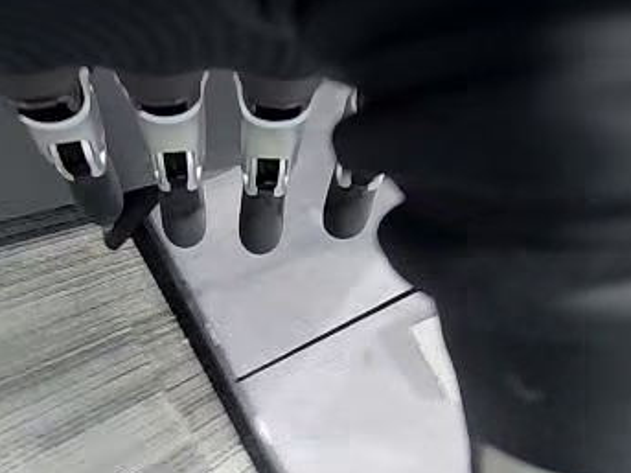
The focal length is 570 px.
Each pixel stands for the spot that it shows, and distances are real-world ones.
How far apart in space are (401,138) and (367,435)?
1.919 ft

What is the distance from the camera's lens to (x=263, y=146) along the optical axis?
0.493 ft

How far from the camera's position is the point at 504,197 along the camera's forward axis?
0.06 m

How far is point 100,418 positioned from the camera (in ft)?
2.07

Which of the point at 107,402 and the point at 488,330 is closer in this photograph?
the point at 488,330

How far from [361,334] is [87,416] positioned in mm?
331

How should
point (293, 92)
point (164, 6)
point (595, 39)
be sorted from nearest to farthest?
point (595, 39) → point (164, 6) → point (293, 92)

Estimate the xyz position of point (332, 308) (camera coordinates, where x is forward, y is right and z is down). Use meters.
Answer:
(0.596, 0.017, 0.075)

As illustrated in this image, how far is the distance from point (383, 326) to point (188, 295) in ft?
0.97

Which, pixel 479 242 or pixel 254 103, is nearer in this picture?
pixel 479 242

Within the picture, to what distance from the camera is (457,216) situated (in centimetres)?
6.5

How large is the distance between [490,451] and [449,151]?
4.0 cm

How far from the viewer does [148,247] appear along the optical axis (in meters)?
0.77

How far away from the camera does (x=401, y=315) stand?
54.6 cm

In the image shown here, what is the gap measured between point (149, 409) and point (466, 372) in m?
0.67

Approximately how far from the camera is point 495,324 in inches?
2.59

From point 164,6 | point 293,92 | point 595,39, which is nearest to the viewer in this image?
point 595,39

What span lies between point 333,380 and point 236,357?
154 millimetres

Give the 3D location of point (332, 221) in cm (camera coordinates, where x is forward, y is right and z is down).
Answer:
(17.5, 0.5, -0.4)

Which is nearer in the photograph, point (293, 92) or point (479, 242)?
point (479, 242)

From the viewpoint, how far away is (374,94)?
0.07m

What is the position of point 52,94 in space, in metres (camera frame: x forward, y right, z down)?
(0.111, -0.051, -0.027)

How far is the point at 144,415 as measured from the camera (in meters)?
0.67
